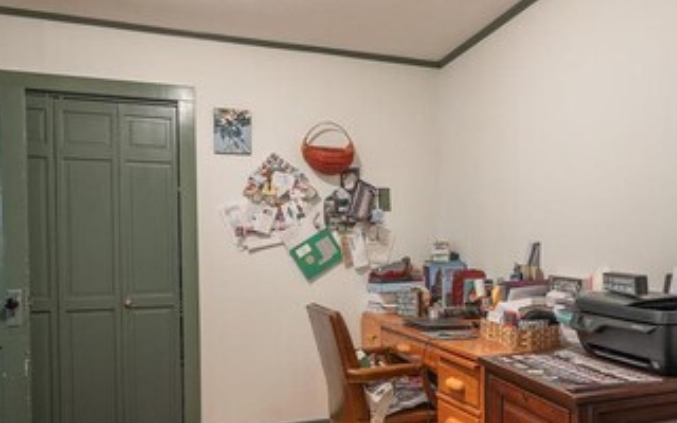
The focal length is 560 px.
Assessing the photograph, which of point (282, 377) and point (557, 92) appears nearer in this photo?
point (557, 92)

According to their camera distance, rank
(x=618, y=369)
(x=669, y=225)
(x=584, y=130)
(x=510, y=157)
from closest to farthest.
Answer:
(x=618, y=369), (x=669, y=225), (x=584, y=130), (x=510, y=157)

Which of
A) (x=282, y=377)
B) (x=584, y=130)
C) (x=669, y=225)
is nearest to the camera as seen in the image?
(x=669, y=225)

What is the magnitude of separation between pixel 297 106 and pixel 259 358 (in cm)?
161

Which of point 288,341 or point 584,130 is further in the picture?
point 288,341

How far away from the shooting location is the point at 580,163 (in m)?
2.44

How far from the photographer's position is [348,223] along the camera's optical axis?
3.73 metres

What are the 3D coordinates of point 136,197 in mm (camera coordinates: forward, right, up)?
(3528, -1135, 51)

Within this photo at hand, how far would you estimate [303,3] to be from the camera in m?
3.16

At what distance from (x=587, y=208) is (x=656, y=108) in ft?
1.73

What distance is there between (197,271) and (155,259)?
0.25 meters

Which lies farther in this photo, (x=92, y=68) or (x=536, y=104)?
(x=92, y=68)

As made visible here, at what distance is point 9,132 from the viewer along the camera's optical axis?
327cm

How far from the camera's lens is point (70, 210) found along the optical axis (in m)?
3.45

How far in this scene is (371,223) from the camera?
3767 millimetres

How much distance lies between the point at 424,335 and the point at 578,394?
1.15m

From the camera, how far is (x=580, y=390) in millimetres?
1404

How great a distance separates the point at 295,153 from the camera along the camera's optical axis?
3.72 metres

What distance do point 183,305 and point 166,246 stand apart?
0.37m

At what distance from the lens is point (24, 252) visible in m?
3.19

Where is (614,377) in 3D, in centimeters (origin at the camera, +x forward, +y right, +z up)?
(153, 83, -50)

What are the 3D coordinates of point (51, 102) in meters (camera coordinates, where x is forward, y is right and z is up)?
(3.47, -1.53, 0.56)

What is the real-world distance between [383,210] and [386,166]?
0.99 ft
